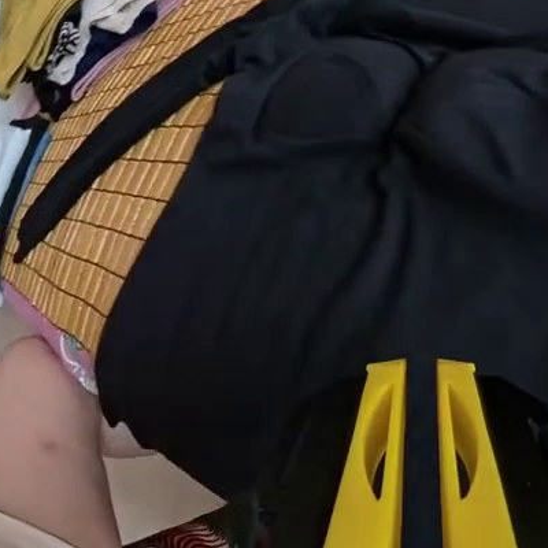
1. How far away from the viewer does the surface at x=543, y=518 sit? I need it in centimeters. No need to be exact.
roughly 5 centimetres
2. How far away from the viewer does the surface at x=148, y=147 sit? I need it in centimeters. No need to be exact.
roughly 45 centimetres
3. How far away from the viewer does the surface at x=399, y=89 sit? I need it in centimeters. No need to be exact.
roughly 26 centimetres
